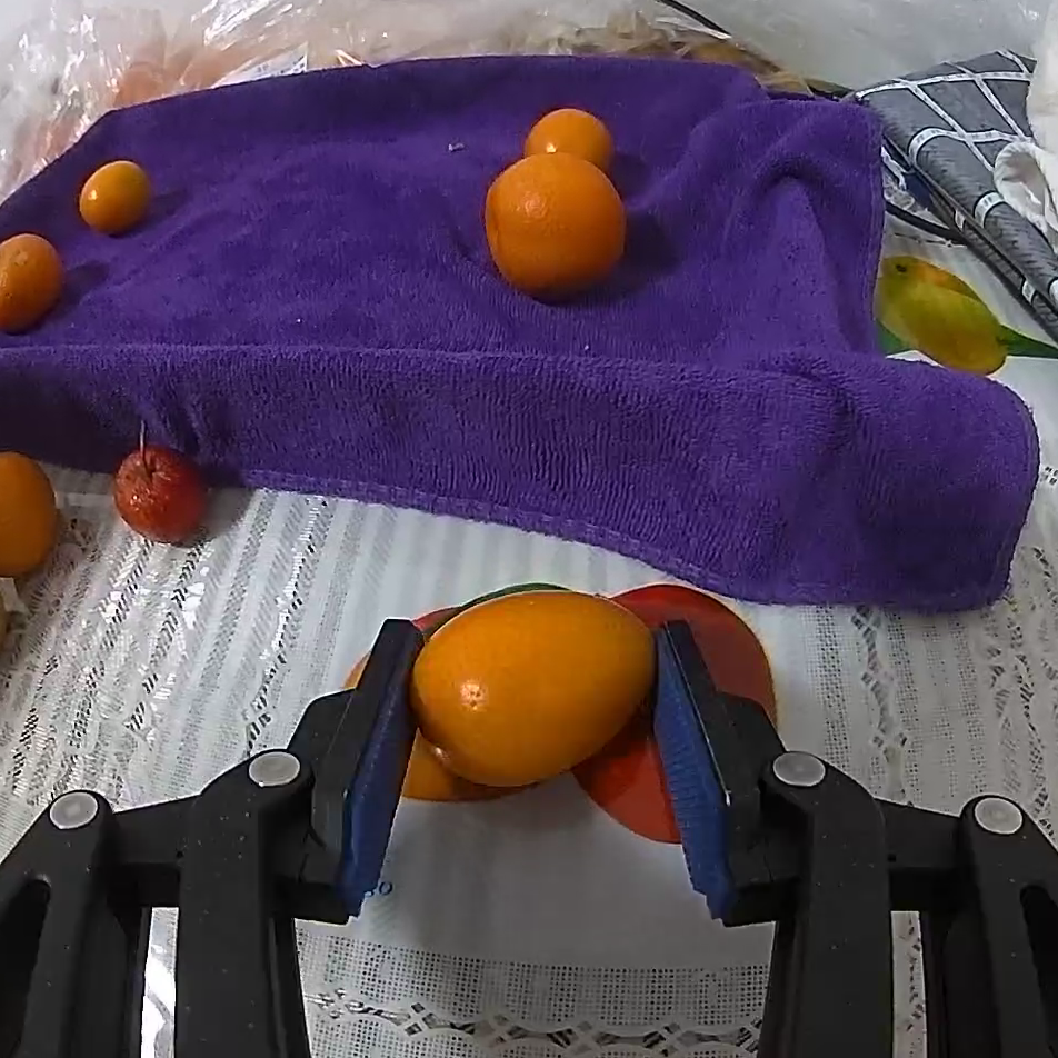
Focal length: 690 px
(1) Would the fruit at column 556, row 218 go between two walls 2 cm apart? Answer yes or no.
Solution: No
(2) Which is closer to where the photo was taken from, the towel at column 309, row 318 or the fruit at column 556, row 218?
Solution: The fruit
